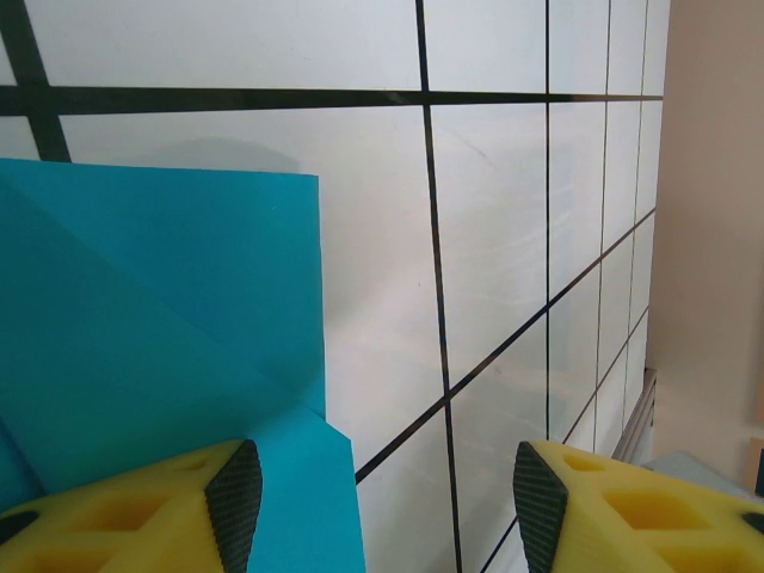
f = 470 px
Before grasping the layered teal paper at (121,381), should you move the gripper right?
Answer: no
Where is the layered teal paper at (121,381) vertically relative to where my hand is pointing, in the wrist camera image? Use a full sentence.
Answer: According to the wrist camera, the layered teal paper at (121,381) sits relative to the claw's center line at 1 inch up.
